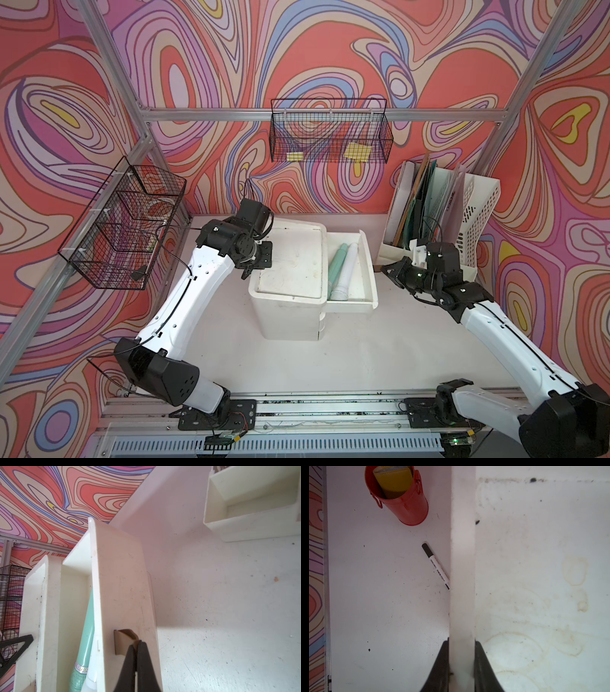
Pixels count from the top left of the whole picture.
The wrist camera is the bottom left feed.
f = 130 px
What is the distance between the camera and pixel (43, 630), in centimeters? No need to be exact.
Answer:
17 centimeters.
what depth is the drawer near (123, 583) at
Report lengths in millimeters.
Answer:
Around 133 millimeters.
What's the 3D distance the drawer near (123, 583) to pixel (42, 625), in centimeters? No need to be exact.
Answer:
15 centimeters
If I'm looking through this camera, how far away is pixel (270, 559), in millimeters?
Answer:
Close to 212 millimeters.
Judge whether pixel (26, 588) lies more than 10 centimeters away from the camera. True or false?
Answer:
True
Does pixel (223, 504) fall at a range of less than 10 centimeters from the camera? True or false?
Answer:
False
